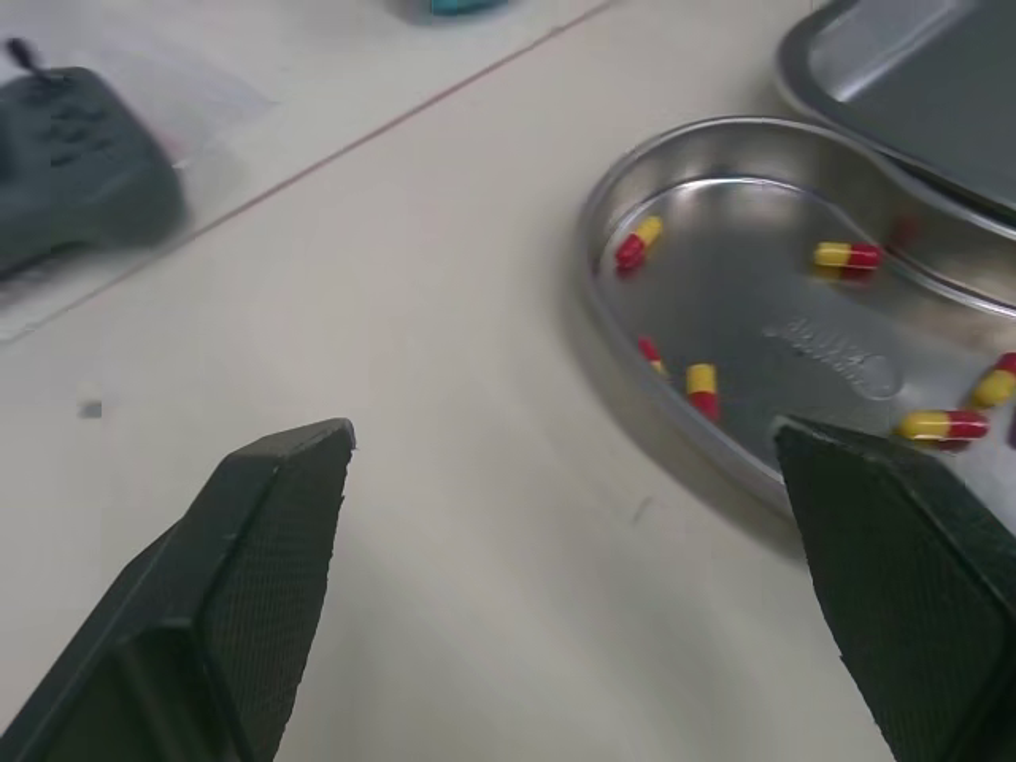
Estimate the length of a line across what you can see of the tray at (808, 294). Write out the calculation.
True span ≈ 11.9 cm
Opposite edges: (649, 141), (924, 407)
Span in pixels = √((924 - 649)² + (407 - 141)²) = 383 px
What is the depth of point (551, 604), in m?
0.151
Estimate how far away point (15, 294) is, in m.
0.241
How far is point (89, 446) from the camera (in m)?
0.195
